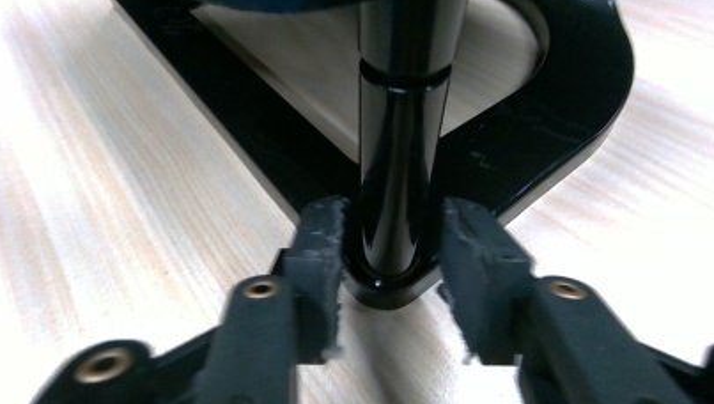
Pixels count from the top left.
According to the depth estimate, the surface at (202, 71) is 6.9 inches from the camera.
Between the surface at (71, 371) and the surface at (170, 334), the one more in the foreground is the surface at (71, 371).
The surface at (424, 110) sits 2.5 inches from the camera.
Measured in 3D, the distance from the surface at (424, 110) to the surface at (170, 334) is 3.9 inches.
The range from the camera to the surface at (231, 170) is 6.1 inches.
